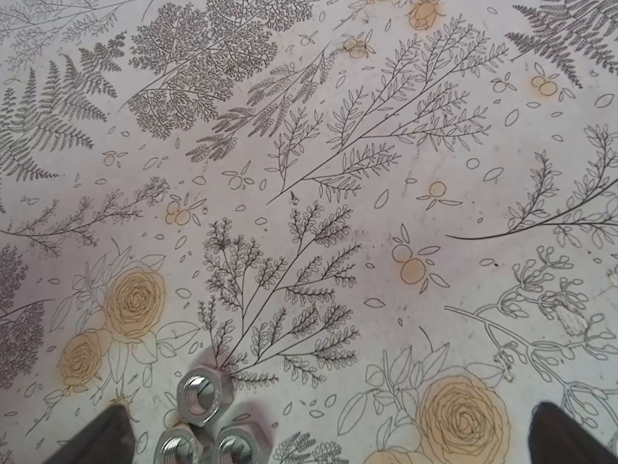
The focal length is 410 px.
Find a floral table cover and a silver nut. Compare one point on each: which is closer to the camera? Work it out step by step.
Floral table cover: pixel (389, 128), depth ≈ 23.5 cm
Silver nut: pixel (207, 386), depth ≈ 20.9 cm
Compare the depths: 20.9 < 23.5
Answer: silver nut
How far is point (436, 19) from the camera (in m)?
0.251
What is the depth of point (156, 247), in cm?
24.5
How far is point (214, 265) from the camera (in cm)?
23.2
